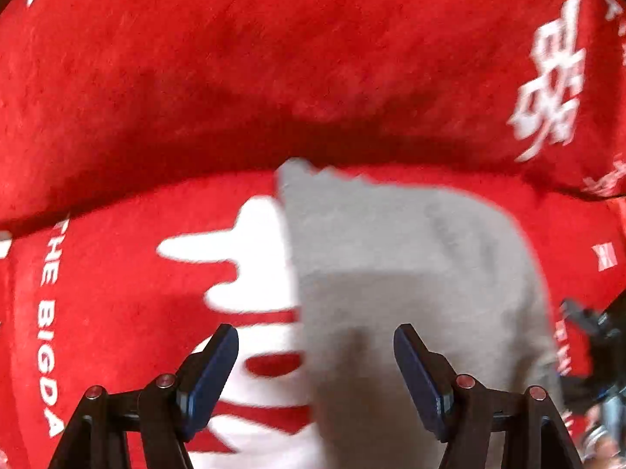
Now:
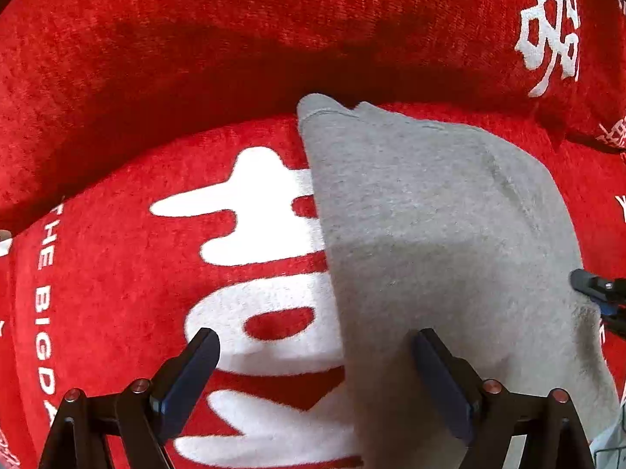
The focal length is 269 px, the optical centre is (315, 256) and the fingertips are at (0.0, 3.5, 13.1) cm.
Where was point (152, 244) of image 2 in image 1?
[159, 280]
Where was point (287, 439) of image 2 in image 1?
[274, 457]
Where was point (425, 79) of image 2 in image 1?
[422, 148]
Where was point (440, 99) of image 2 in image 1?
[434, 163]
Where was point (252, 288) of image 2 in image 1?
[252, 331]
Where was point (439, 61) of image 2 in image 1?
[437, 134]
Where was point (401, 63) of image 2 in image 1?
[403, 135]
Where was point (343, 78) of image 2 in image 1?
[349, 147]
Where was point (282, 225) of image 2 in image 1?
[278, 279]
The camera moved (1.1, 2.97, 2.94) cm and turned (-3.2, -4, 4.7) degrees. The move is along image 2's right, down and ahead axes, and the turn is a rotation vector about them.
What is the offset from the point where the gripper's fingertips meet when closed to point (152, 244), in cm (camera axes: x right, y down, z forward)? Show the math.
In image 1: (159, 280)
Lens distortion: too large to triangulate
Estimated depth ≈ 18.3 cm
Right of the camera ≈ -12.8 cm
Down from the camera ≈ -1.0 cm
Offset = (right, down, depth) − fingertips = (-12.8, -1.0, 18.3) − (0.0, 3.5, 13.1) = (-12.8, -4.5, 5.2) cm
Between the fingers? no
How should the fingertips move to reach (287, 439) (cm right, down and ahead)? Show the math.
In image 1: (274, 457)
Lens distortion: large, but it has little effect on this depth
With the camera's turn undone = (274, 457) rotated by (3.2, 4, -4.7) degrees = (309, 435)
Shift in x = 309 − 287 = 22 px
Pixels from centre = 309 − 315 = -6 px
Depth = (focal length × move right − pixels from centre × move ahead) / shift = (269 × 1.1 − (-6) × 2.94) / 22 = (295.9 − (-17.64)) / 22 = 313.54 / 22 = 14.3 cm
Right of the camera ≈ -1.8 cm
Down from the camera ≈ 11.7 cm
Offset = (right, down, depth) − fingertips = (-1.8, 11.7, 14.3) − (0.0, 3.5, 13.1) = (-1.8, 8.2, 1.2) cm
Between the fingers? no
